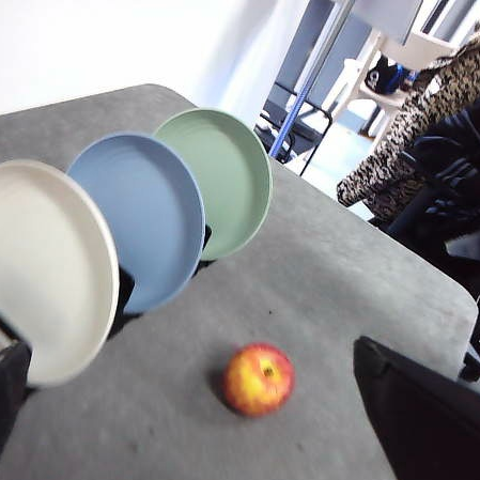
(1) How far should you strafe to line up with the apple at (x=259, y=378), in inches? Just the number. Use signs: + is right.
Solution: +2.7
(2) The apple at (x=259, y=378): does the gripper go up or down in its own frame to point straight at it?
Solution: down
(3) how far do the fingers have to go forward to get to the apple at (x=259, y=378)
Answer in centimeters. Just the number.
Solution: 31.1
